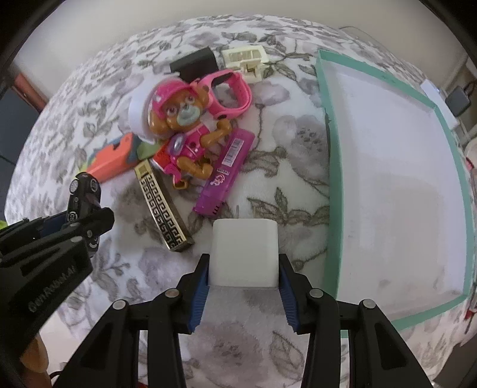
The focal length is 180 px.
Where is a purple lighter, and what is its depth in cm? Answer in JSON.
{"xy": [227, 173], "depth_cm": 13.8}
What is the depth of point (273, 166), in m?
0.147
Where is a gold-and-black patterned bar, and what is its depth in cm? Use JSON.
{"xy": [162, 206], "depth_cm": 12.6}
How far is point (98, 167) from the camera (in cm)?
14.2
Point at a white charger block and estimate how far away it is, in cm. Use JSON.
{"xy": [243, 251], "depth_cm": 10.6}
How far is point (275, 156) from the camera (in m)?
0.150
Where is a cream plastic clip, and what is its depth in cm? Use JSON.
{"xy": [246, 58], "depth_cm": 16.0}
